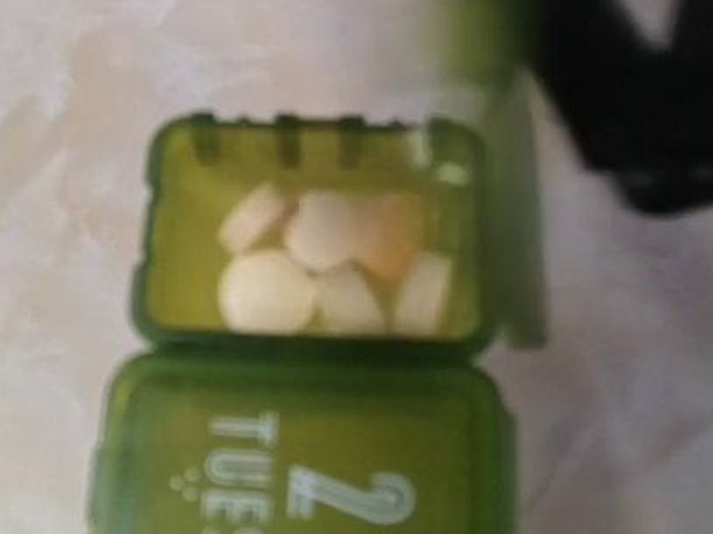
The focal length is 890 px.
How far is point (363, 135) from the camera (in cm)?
10.0
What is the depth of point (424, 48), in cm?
20.8
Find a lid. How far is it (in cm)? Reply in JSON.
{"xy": [267, 466], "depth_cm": 8.3}
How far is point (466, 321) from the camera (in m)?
0.09
